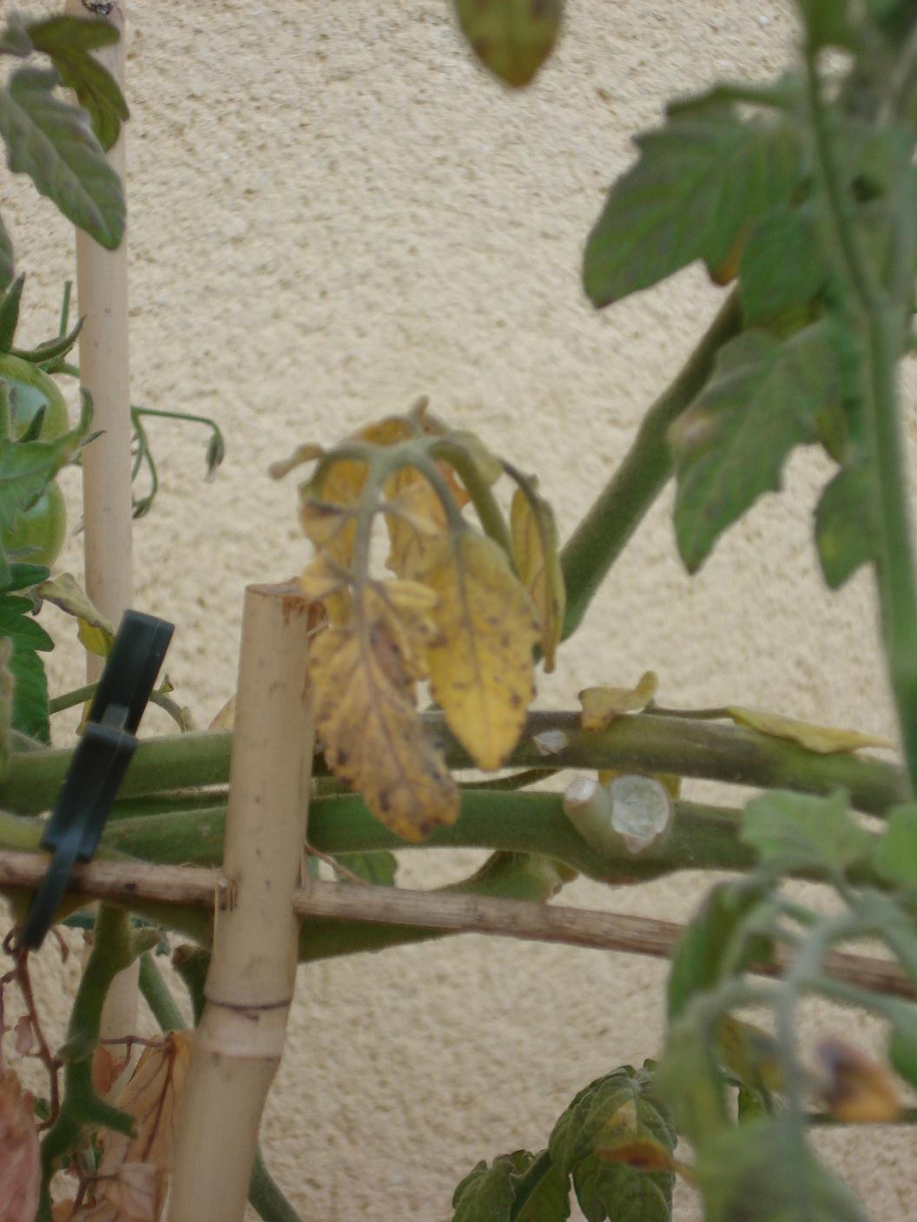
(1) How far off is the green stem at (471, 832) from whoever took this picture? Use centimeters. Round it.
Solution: 43
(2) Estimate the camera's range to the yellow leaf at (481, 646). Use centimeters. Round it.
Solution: 36
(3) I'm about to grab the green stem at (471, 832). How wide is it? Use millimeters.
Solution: 12
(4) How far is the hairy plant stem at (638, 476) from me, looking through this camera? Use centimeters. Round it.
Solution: 42
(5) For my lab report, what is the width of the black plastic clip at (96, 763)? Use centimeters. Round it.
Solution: 1
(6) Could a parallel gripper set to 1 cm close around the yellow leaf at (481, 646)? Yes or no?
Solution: no
